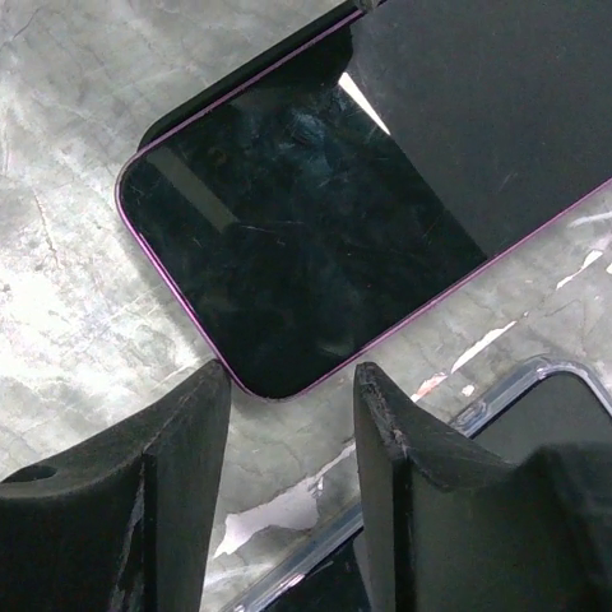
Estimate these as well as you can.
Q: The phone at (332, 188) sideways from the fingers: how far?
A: 1.1 centimetres to the right.
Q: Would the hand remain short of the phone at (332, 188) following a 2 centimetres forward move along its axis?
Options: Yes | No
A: Yes
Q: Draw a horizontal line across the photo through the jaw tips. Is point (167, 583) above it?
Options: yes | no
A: no
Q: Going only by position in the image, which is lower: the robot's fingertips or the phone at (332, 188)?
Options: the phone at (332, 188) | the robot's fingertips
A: the robot's fingertips
